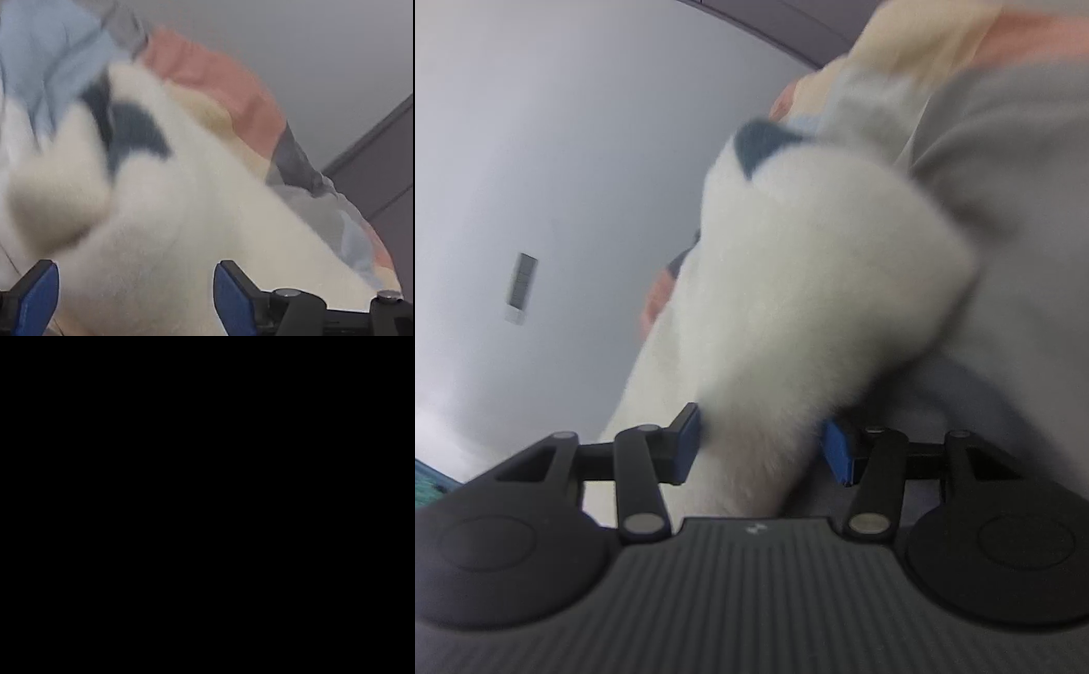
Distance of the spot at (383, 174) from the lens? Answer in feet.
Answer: 5.6
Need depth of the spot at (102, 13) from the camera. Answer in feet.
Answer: 1.9
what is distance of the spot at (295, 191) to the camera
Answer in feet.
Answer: 2.0
